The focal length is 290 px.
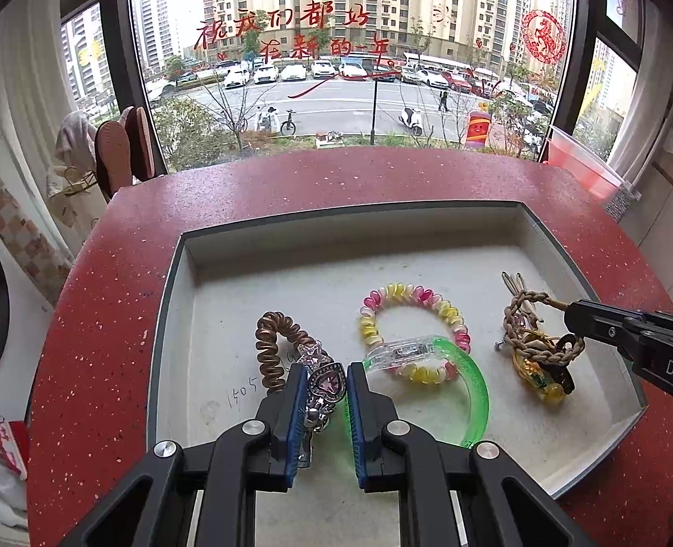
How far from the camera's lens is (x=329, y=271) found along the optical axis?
20.3cm

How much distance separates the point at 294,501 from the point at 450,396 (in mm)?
99

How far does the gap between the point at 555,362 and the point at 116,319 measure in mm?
305

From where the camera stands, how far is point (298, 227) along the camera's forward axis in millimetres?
200

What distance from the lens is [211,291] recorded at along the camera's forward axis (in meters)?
0.191

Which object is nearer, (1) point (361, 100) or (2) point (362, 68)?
(2) point (362, 68)

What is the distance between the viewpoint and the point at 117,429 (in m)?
0.121

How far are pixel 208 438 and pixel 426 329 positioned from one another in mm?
142

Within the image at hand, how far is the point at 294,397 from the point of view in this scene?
0.302 feet

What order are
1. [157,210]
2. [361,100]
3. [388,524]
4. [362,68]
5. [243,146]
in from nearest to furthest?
[388,524]
[157,210]
[362,68]
[361,100]
[243,146]

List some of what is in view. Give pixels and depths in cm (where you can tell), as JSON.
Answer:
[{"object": "pink-yellow coil tie", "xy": [412, 301]}, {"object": "grey tray", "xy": [174, 277], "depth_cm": 16.4}, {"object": "green bangle", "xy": [474, 390]}, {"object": "yellow bracelet", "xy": [537, 385]}, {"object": "brown coil hair tie", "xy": [271, 348]}]

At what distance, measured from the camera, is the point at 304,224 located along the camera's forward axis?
0.200 meters

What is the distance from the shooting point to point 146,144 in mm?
674

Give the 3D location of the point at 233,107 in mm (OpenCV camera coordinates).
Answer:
(-356, -598, 868)

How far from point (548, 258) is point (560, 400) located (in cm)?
12.0

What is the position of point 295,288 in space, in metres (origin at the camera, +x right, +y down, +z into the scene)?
(-0.027, 0.010, 0.193)

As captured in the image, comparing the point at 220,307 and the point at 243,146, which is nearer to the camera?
the point at 220,307

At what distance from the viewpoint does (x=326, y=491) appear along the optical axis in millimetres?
110
